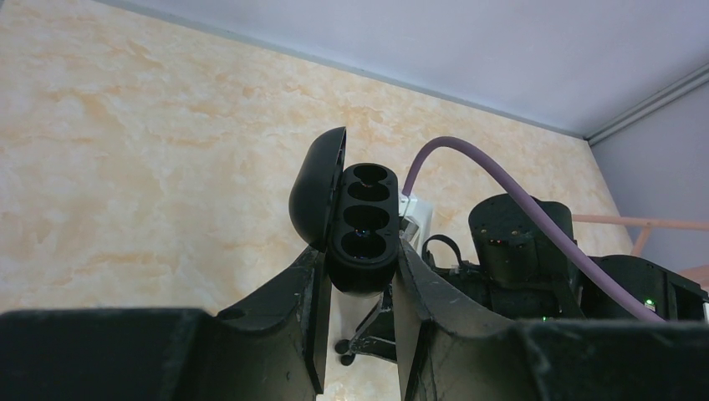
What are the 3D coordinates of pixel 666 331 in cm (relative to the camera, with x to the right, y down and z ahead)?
(2.8, 1.2, 3.3)

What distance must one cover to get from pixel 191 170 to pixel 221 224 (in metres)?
0.07

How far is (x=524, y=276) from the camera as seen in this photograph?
27.0 centimetres

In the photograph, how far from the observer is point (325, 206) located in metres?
0.11

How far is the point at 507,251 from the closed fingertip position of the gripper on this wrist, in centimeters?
15.3

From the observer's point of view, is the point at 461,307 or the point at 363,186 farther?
the point at 363,186

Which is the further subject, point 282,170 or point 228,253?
point 282,170

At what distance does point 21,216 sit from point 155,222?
0.10 m

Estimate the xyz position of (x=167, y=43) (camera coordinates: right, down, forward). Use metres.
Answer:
(-0.251, -0.205, 0.465)

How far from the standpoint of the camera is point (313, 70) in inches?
22.33

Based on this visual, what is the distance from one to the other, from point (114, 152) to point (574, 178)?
85.7 centimetres

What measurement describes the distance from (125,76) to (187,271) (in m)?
0.25

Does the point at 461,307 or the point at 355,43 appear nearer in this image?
the point at 461,307

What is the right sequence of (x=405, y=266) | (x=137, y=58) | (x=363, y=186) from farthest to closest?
(x=137, y=58)
(x=363, y=186)
(x=405, y=266)

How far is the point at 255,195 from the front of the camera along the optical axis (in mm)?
432

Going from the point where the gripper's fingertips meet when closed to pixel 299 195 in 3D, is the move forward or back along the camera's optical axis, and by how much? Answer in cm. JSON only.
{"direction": "back", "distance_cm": 3.2}

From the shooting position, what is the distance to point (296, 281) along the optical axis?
0.310 feet

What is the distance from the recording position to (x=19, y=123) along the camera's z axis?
0.35 meters

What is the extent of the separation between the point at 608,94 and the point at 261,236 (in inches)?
32.60

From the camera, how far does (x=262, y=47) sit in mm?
553

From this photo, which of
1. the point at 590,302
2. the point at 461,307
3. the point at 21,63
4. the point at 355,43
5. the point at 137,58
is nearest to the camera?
the point at 461,307

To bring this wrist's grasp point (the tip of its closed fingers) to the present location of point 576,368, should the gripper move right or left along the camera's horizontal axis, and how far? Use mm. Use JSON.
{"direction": "right", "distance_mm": 19}

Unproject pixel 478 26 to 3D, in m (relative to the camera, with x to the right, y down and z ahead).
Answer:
(0.197, -0.291, 0.598)

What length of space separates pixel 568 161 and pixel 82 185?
0.89 metres

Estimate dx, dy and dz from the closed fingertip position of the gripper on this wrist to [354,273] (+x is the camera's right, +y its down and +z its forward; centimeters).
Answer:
(-0.2, 0.4, -3.6)

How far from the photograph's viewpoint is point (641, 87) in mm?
797

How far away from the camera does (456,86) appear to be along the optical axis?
0.72 meters
